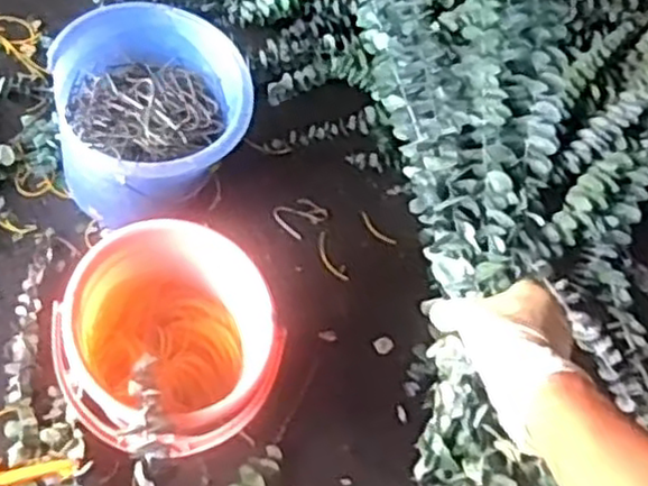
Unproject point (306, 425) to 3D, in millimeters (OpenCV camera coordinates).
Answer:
(-27, 187, 884)

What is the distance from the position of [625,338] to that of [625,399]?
66 millimetres

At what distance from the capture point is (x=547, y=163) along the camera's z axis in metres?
1.07

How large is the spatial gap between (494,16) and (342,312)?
0.41 m

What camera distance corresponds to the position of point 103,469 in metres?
0.79

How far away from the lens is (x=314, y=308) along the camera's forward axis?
0.95m

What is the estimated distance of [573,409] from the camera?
0.52 meters

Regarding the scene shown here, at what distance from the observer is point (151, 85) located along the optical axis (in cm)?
85.6

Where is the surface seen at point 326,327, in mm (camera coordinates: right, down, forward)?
(-4, 91, 941)

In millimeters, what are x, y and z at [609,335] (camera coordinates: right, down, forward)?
(302, 92, 997)

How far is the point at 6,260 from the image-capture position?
0.86 meters

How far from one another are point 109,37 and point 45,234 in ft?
0.80

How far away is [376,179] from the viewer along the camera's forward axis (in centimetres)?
102.5

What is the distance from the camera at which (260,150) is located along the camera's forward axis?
1006 mm

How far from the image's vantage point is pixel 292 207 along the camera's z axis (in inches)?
39.47

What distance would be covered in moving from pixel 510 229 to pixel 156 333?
360 mm

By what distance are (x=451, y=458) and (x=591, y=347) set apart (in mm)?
394
